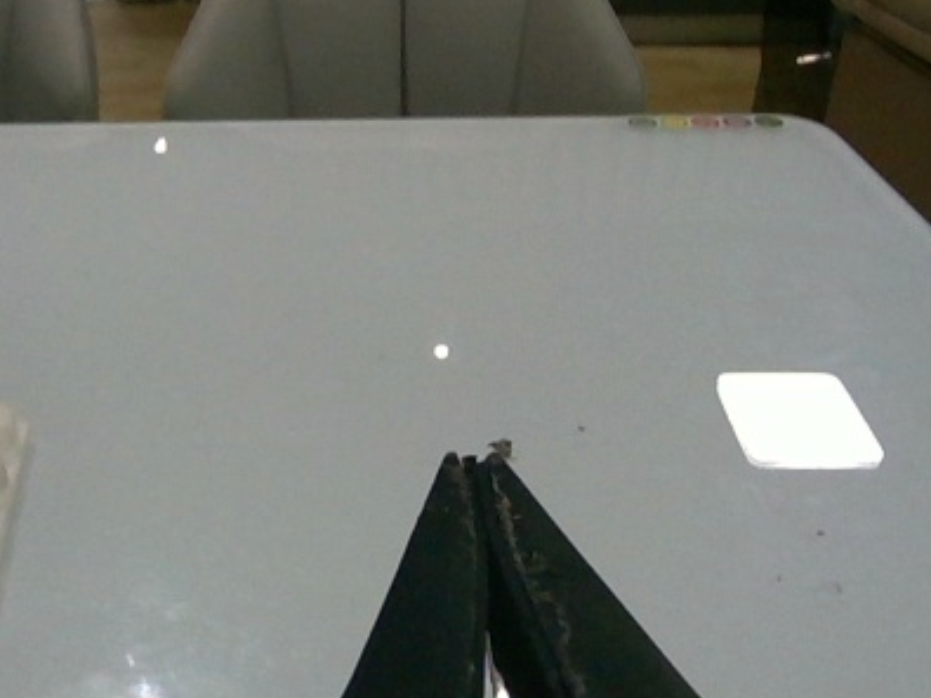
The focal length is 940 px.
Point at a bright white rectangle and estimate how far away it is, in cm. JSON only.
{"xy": [793, 418], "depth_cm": 50.5}
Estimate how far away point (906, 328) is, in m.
0.576
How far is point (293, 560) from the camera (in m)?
0.422
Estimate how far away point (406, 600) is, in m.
0.076
